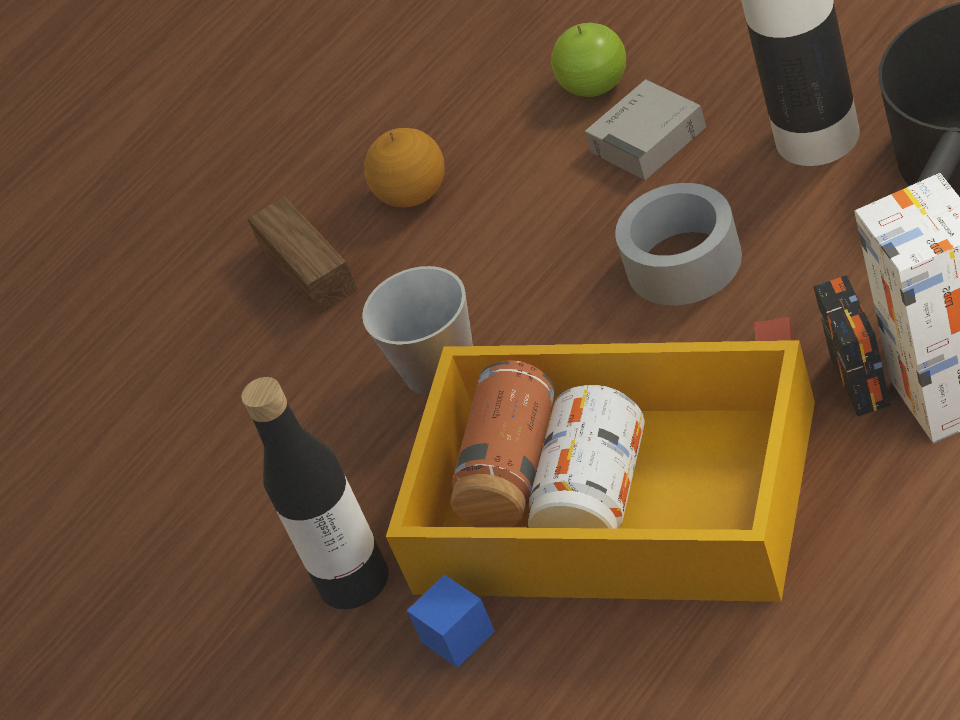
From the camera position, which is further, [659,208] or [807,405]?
[659,208]

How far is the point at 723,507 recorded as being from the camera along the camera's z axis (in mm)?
1877

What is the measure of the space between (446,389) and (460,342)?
7.1 cm

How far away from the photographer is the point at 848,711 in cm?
172.1

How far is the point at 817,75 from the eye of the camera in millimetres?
2047

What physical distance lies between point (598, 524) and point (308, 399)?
36.1 centimetres

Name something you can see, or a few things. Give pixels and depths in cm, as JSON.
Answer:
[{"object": "box", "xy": [645, 129], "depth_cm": 216.9}]

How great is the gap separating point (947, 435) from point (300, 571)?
53.4 cm

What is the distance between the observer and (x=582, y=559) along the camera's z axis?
1.818 meters

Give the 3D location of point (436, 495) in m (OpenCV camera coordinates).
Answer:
(-0.035, 0.110, 1.929)

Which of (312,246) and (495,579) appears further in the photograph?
(312,246)

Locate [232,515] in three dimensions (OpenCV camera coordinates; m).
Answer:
(-0.210, 0.132, 2.017)

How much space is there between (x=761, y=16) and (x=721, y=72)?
233mm

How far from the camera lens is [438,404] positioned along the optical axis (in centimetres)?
193.7

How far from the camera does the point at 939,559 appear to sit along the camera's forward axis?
179.1cm

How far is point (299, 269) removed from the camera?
7.046 ft

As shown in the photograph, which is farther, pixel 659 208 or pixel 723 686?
pixel 659 208

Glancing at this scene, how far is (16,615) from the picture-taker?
2.005 m
